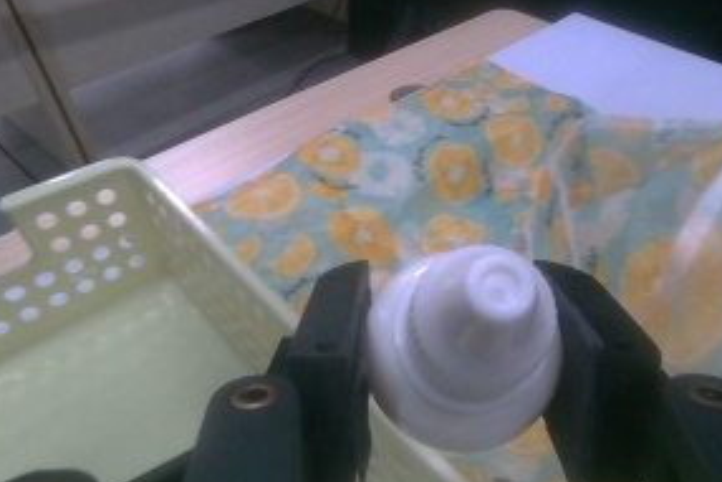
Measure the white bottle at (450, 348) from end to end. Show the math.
True span ≈ 2.9 cm
Edge pixels: (369, 348), (559, 348)
Span in the image = 559 - 369 = 190 px
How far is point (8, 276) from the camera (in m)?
0.273
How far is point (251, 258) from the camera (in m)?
0.302
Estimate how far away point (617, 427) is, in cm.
7.4
